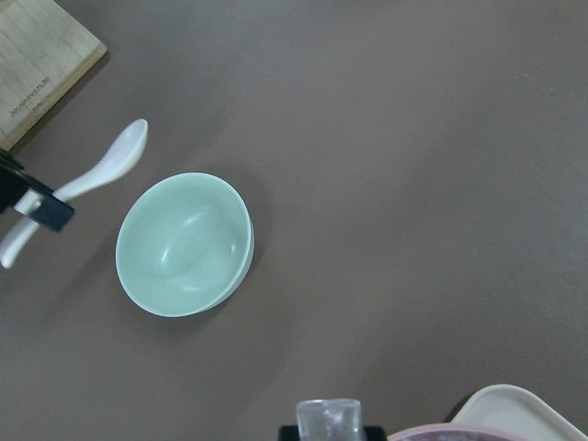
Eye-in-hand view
Input: What is the distance between the camera and the surface at (216, 254)?
Output: About 16.6 inches.
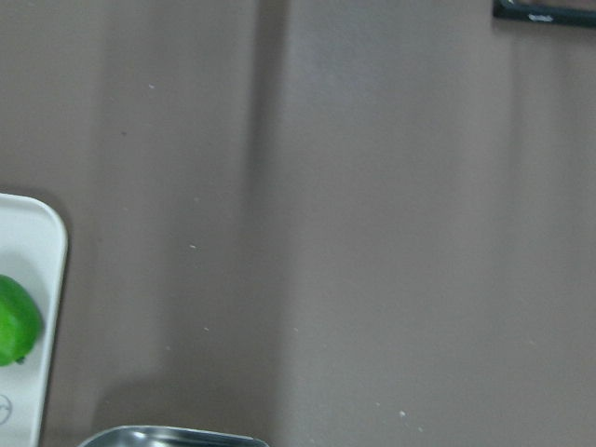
Input: What is the distance between the camera and the surface at (333, 318)?
Output: About 13.0 inches.
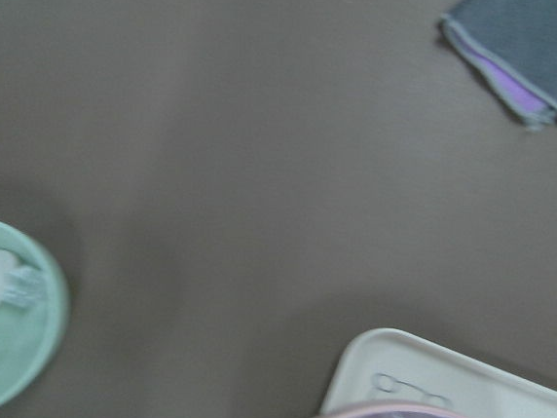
Input: What is the distance between the camera and the surface at (512, 17)?
Output: About 14.1 inches.
